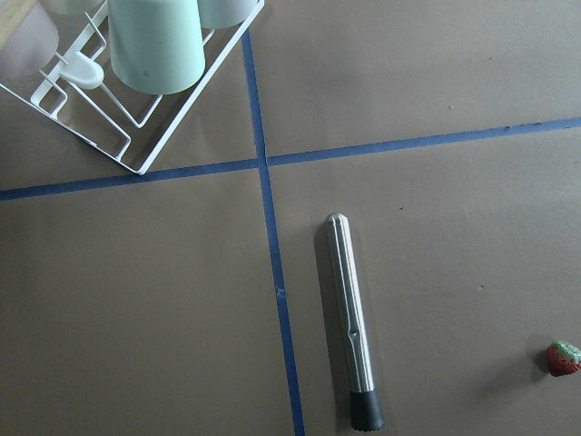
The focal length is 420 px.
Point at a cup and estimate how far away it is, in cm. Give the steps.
Location: (156, 45)
Opposite edges: (111, 47), (202, 47)
Apparent size = 202 - 111 = 91 px
Real size ~ 6.8 cm
Depth = focal length * real size / apparent size = 420 * 6.8 / 91 = 31.4 cm
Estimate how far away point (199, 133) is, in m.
0.432
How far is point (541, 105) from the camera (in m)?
0.452
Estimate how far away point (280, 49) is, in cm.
44.3
